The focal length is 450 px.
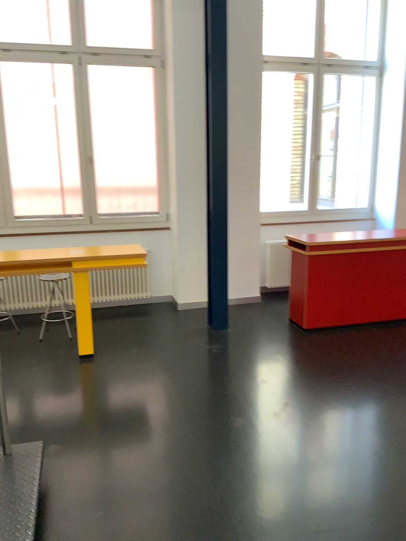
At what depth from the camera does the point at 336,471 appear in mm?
2369

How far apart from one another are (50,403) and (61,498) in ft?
3.15

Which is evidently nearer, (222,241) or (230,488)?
(230,488)

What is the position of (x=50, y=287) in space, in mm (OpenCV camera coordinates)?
(-1437, 217, 4273)

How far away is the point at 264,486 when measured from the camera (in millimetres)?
2268

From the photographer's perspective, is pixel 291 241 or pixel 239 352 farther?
pixel 291 241

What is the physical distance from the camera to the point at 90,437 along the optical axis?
2686mm

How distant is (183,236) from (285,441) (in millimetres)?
2806

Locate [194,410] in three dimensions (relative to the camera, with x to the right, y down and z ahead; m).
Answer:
(-0.05, 0.96, 2.97)

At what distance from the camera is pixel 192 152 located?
4.84 metres

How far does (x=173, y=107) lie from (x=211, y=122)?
2.89 ft

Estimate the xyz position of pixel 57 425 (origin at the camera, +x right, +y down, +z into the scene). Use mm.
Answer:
(-907, 1002, 2814)

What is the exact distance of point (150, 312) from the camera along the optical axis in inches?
196

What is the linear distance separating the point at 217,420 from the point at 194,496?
681 mm

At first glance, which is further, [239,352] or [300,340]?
[300,340]

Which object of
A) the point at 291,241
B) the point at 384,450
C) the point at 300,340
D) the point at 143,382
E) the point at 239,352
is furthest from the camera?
the point at 291,241

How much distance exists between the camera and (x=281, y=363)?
367 cm

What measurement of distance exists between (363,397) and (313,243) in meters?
1.81

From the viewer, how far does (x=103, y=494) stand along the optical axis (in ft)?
7.27

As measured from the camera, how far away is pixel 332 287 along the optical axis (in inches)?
174

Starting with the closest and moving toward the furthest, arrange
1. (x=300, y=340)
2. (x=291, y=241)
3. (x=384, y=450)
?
1. (x=384, y=450)
2. (x=300, y=340)
3. (x=291, y=241)

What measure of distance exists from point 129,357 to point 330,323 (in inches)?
79.3

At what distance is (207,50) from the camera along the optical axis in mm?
4156
